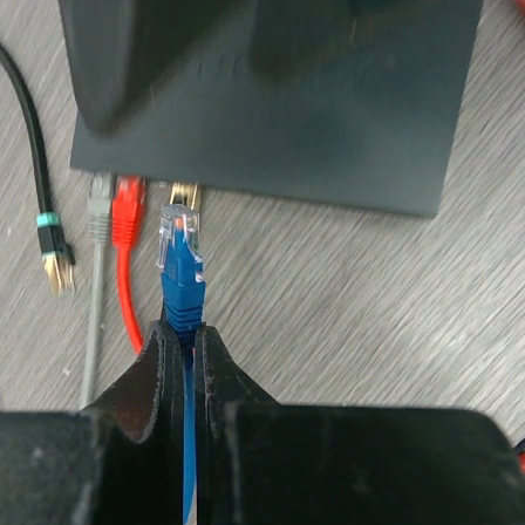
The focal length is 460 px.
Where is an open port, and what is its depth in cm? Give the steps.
Location: (185, 191)
Edge pixels: (170, 194), (200, 199)
Apparent size = sqrt((200 - 170)**2 + (199 - 194)**2) = 30 px
True size ~ 1.4 cm
Distance = focal length * true size / apparent size = 460 * 1.4 / 30 = 21.5 cm
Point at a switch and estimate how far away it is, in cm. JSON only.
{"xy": [315, 127], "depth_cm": 17.7}
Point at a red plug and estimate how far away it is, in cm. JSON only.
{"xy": [127, 198], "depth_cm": 21.6}
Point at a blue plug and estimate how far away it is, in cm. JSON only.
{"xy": [181, 250], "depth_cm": 12.9}
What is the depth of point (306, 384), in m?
0.207
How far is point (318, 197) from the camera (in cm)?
17.8
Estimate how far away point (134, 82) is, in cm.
9.4
